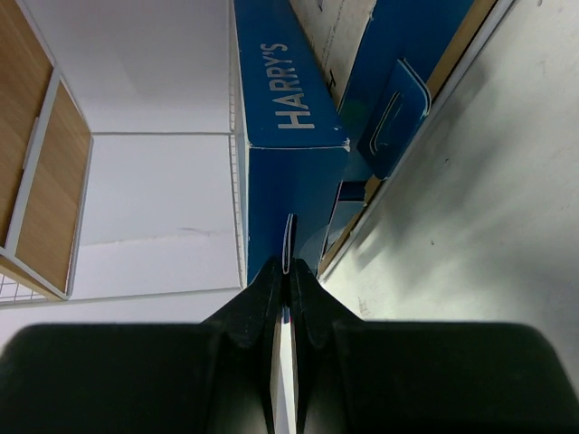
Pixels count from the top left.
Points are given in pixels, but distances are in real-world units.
> How long would a straight line from the spot at pixel column 378, row 269 to the spot at pixel column 409, row 273 be? No need to be exact. Don't use digits.
Four centimetres.
> does the spot at pixel column 547, row 175 sit further than 7.8 centimetres away from the lens
Yes.
> Checking: how far is the spot at pixel column 564, row 80 from my camera right now? No need to be exact. Don't use digits.
Ten centimetres.
> For the spot at pixel column 409, row 273 and the spot at pixel column 564, row 99, which is farther from the camera?
The spot at pixel column 409, row 273.
> What's farther from the viewpoint: the spot at pixel column 99, row 194 or the spot at pixel column 472, row 107?
The spot at pixel column 99, row 194.
> How far from the spot at pixel column 99, row 194 is the spot at pixel column 472, row 107? No need to be exact. Don't use digits.
Fifty-nine centimetres.
> If I'm looking through this camera, how far away is the spot at pixel column 378, row 269? No need to be exact. Don't use digits.
Twenty-three centimetres.
